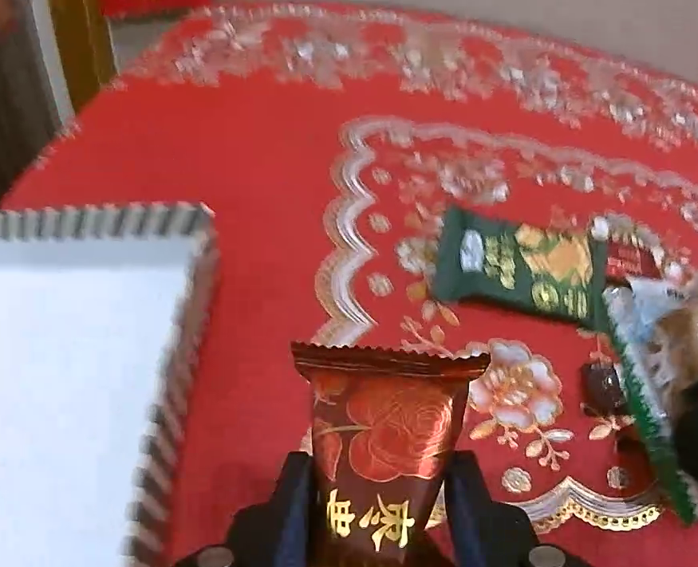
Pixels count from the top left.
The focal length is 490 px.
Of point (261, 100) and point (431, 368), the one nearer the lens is point (431, 368).
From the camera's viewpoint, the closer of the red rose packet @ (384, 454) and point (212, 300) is the red rose packet @ (384, 454).
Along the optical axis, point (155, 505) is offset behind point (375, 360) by 2.2 centimeters.
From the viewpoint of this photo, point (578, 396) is 20.3 centimeters away.
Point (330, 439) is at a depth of 11.0 centimeters.
